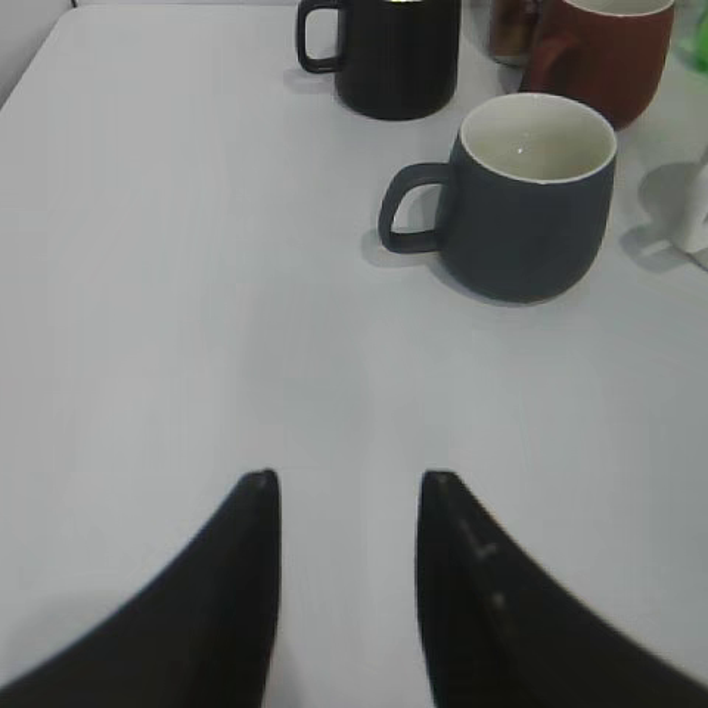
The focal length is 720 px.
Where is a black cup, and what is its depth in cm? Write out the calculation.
Pixel: (394, 65)
Edges: (298, 59), (456, 59)
Size in pixels = 456 - 298 = 158 px
Real size ~ 11.0 cm
Distance from the camera = focal length * real size / size in pixels = 720 * 11.0 / 158 = 50.1 cm
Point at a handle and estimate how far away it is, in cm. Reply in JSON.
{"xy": [427, 173], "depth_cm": 37.1}
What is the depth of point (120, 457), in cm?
32.8
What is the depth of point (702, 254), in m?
0.404
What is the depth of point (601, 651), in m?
0.070
